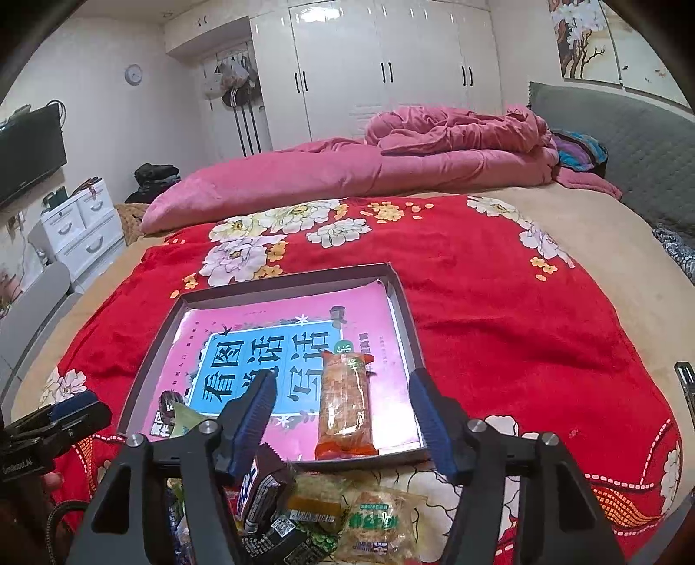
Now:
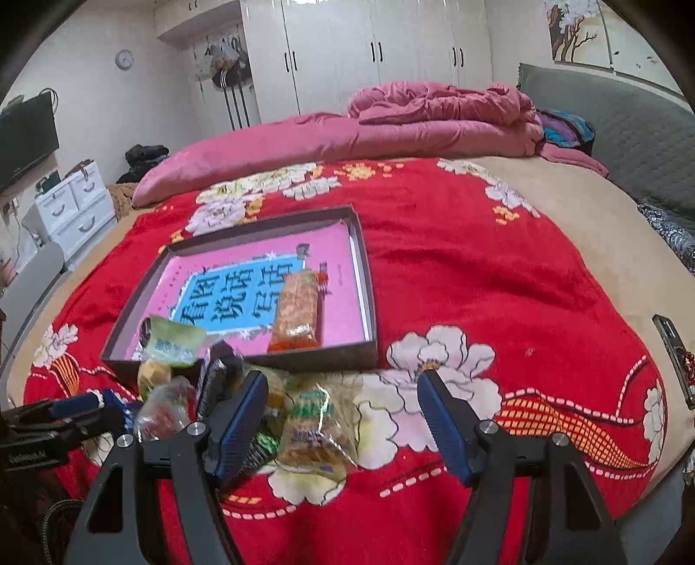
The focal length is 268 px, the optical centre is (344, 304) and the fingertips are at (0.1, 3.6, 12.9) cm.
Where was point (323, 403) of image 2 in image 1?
[387, 516]
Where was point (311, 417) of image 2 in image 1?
[375, 529]
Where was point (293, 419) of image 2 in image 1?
[354, 528]
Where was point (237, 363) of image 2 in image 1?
[291, 479]
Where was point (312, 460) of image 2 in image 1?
[375, 561]
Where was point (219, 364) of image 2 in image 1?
[271, 481]
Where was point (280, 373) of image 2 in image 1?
[335, 481]
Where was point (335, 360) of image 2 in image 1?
[391, 462]
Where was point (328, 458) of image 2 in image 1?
[391, 562]
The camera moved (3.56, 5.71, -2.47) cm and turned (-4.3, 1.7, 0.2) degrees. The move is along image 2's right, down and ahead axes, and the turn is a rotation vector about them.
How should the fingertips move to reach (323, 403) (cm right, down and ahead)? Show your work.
In image 1: (387, 516)
Lens distortion: too large to triangulate
Depth by eye ≈ 15.8 cm
Right of the camera ≈ -1.3 cm
Down from the camera ≈ 6.2 cm
From the fingertips = (right, down, depth) − fingertips = (-1.3, 6.2, 15.8) − (0.1, 3.6, 12.9) = (-1.4, 2.6, 2.9) cm
Would the fingertips close on that exact spot? no
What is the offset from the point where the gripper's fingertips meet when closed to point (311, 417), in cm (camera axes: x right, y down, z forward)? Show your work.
In image 1: (375, 529)
Lens distortion: too large to triangulate
Depth by eye ≈ 15.3 cm
Right of the camera ≈ -2.0 cm
Down from the camera ≈ 6.9 cm
From the fingertips = (right, down, depth) − fingertips = (-2.0, 6.9, 15.3) − (0.1, 3.6, 12.9) = (-2.1, 3.3, 2.4) cm
Would the fingertips close on that exact spot? no
